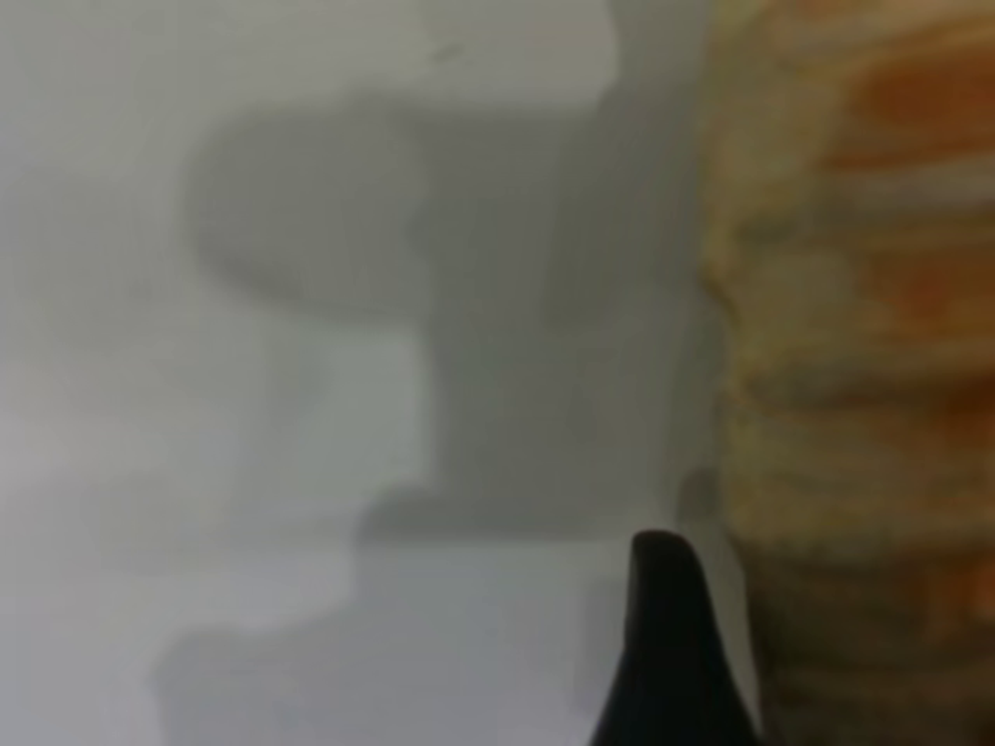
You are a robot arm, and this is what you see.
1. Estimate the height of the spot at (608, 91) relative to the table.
Its height is 0.000 m.
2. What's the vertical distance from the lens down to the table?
It's 0.142 m up.
